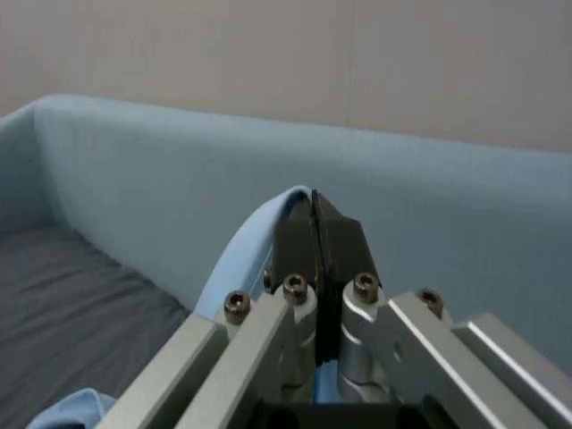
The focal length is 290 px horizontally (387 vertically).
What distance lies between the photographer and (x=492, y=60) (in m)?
0.43

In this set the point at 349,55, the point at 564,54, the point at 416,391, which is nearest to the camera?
the point at 416,391

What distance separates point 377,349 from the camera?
0.283ft

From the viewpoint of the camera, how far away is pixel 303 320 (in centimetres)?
8.8

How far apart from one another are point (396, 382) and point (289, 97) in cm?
58.7

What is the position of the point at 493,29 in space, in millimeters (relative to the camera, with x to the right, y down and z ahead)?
(310, -207, 421)

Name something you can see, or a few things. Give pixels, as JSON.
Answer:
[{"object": "shirt", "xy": [259, 241]}]

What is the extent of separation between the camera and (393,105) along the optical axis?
52.0cm

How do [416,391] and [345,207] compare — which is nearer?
[416,391]

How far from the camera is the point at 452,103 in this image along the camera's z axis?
470mm

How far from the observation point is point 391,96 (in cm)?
51.7

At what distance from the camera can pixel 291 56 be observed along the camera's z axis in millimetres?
591

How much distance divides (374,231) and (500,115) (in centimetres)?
23.4

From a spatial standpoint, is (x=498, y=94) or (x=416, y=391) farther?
(x=498, y=94)

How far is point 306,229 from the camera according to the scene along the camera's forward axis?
0.392ft

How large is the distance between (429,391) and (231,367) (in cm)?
4.6

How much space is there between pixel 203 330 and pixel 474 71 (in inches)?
20.57

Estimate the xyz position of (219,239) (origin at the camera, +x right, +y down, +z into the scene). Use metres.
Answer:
(-0.147, 0.041, 0.670)
